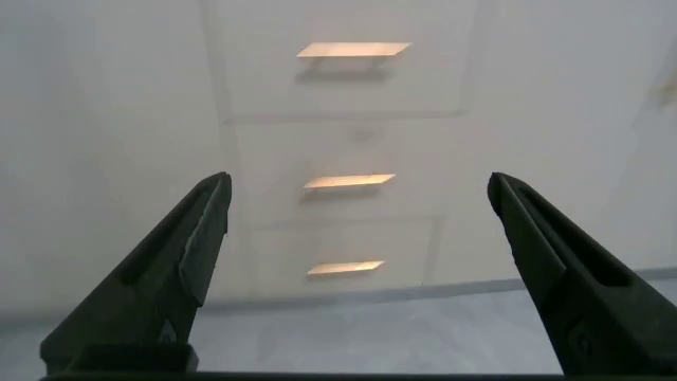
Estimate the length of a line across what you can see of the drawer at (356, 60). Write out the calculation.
Actual span ≈ 36.2 cm
Opposite edges: (221, 60), (465, 60)
Apparent span = 465 - 221 = 244 px
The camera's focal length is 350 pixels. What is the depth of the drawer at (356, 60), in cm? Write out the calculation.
Depth = focal length * actual span / apparent span = 350 * 36.2 / 244 = 51.9 cm
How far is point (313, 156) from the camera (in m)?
0.585
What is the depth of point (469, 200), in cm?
67.5
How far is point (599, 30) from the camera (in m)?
0.524
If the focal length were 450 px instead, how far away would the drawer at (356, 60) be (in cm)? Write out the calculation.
Depth = focal length * actual span / apparent span = 450 * 36.2 / 244 = 66.8 cm
